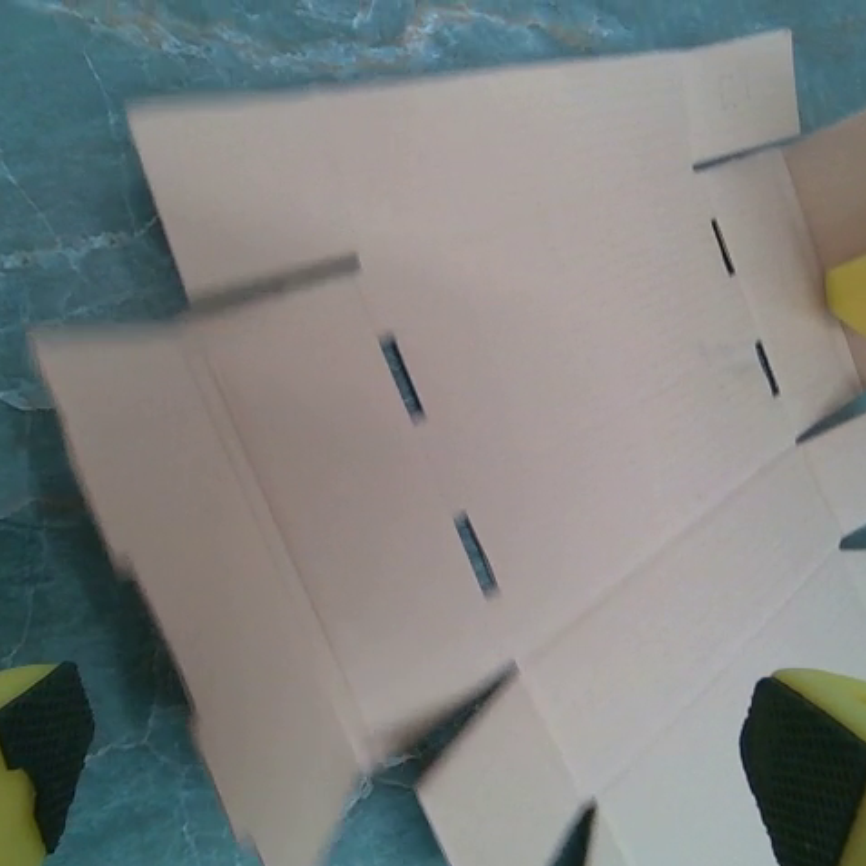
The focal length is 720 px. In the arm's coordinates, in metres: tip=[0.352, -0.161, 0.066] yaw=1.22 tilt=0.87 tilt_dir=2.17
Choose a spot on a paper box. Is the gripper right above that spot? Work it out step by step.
Paper box: pixel (527, 345)
Spot straight below the gripper: (262, 669)
Gap right in the image ~ 0.070 m
Gap up in the image ~ 0.078 m
Image right, in the arm's axes = (cos(yaw), sin(yaw)) = (cos(1.22), sin(1.22)) = (0.344, 0.939)
Image up, in the arm's axes = (-sin(yaw), cos(yaw)) = (-0.939, 0.344)
Move = gap right * image right + gap up * image up = 0.070 * (0.344, 0.939) + 0.078 * (-0.939, 0.344) = (-0.049, 0.093) m
Goal = tip + move = (0.352, -0.161) + (-0.049, 0.093) = (0.303, -0.068) m
Length of the move = sqrt((-0.049)**2 + 0.093**2) = 0.105 m
Lined up (within 0.02 m)? 0.105 >= 0.02, so no
